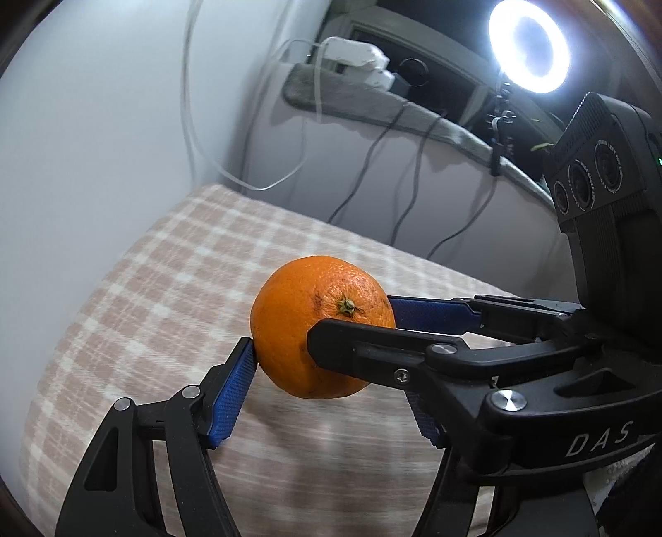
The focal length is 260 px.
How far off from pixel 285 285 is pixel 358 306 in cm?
3.2

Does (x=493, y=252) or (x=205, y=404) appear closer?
(x=205, y=404)

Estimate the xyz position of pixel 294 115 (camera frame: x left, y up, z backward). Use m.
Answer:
(0.056, 0.283, -0.385)

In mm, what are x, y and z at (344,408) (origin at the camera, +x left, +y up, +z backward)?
(-13, -94, -161)

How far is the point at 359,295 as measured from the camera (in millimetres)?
108

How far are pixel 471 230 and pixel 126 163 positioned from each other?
60.2 cm

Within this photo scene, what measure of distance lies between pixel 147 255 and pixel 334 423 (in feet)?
0.694

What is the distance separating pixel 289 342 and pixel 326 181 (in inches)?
16.71

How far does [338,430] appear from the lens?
0.482ft

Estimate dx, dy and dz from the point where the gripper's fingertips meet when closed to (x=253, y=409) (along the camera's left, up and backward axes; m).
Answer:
(0.046, -0.050, -0.010)

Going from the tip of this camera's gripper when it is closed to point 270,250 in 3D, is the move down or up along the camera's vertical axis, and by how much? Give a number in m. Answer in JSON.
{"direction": "up", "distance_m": 0.059}

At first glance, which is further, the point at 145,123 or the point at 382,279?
the point at 382,279

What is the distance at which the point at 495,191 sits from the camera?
427 mm

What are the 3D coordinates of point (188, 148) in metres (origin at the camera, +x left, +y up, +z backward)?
(0.161, 0.148, -0.241)

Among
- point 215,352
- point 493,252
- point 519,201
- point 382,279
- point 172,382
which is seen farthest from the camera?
point 493,252

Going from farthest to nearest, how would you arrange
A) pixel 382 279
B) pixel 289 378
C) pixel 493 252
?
pixel 493 252 → pixel 382 279 → pixel 289 378

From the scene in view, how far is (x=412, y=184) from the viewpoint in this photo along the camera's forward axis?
452mm

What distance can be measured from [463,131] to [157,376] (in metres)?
0.539

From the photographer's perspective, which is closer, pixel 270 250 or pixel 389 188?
pixel 270 250

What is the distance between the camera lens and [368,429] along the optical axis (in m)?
0.153

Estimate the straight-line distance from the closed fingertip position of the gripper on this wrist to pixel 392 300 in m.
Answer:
0.045

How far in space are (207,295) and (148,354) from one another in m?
0.070

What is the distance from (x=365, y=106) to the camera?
14.19 inches

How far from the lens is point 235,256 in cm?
23.2

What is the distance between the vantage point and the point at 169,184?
0.759ft

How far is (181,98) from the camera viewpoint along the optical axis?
176 mm

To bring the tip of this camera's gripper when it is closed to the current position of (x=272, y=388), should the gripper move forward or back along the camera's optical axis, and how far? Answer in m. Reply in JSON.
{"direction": "forward", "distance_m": 0.025}
